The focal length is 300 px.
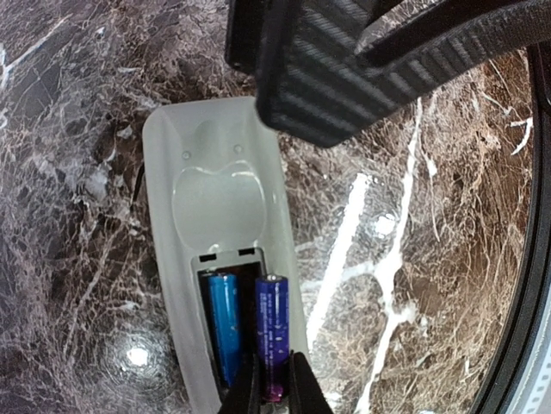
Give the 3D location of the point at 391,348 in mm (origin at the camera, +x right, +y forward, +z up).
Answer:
(60, 125, -69)

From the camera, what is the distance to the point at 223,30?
0.122 m

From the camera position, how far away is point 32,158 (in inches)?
4.02

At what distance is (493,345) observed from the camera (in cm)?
13.9

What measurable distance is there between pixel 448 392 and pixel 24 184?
9.83 inches

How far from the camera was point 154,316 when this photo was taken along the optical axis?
0.108 metres

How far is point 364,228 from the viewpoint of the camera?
0.126 meters

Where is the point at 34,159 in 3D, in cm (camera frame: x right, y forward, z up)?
(-10.4, 10.2, 2.2)

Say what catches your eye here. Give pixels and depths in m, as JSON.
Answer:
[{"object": "dark marbled worktop", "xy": [430, 284], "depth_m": 0.131}, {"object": "blue battery", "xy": [224, 324], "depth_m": 0.093}, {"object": "remote control", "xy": [215, 191], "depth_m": 0.095}, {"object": "violet battery", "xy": [272, 328], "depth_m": 0.083}]

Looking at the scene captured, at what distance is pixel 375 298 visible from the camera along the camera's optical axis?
0.125 meters

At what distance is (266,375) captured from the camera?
0.083m

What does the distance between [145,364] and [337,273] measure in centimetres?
9.1

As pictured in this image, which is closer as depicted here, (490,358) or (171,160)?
(171,160)

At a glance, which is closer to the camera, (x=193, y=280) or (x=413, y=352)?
(x=193, y=280)

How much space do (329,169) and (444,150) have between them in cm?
7.2

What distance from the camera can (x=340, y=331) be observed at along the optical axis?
121mm

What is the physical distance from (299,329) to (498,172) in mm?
157

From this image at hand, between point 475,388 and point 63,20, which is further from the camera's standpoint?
point 475,388
